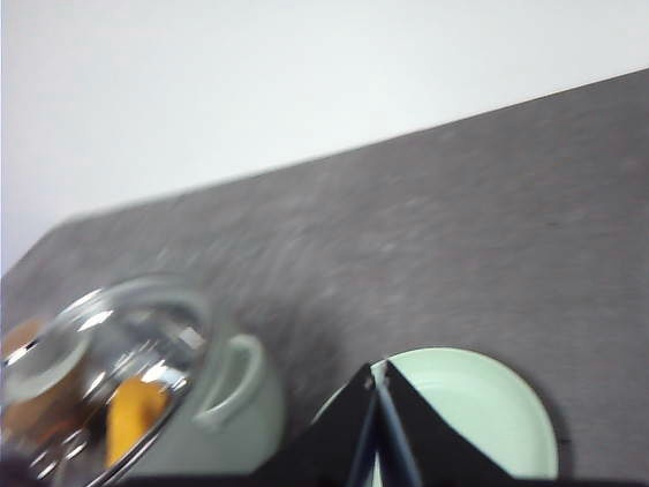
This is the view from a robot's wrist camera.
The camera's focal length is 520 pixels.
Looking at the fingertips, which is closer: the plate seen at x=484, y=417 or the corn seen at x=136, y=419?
the plate

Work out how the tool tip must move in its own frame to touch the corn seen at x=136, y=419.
20.0 cm left, 19.6 cm down, 24.6 cm forward

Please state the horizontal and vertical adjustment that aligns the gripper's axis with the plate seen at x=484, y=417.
8.3 cm right, 17.5 cm down

